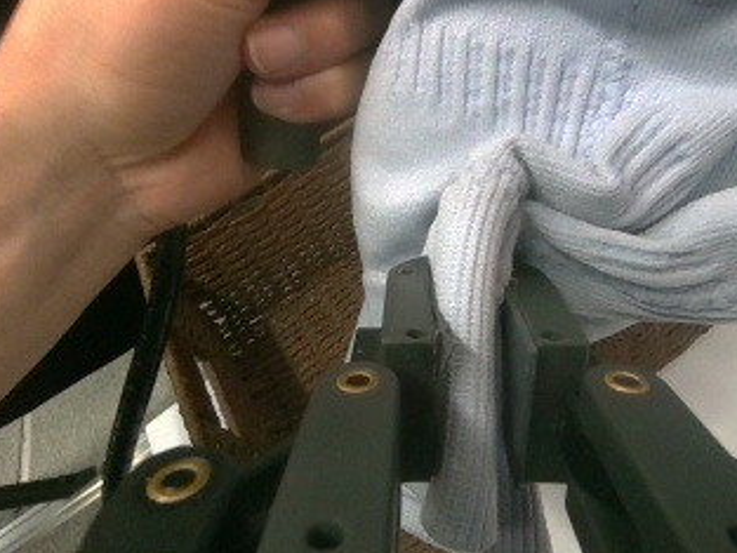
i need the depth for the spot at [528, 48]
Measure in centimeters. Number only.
9.7
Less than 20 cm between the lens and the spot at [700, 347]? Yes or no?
No.
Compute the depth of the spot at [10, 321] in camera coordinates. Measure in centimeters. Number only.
14.2
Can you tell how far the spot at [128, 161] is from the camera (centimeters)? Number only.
13.3
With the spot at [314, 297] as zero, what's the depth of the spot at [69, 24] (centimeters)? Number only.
-33.7
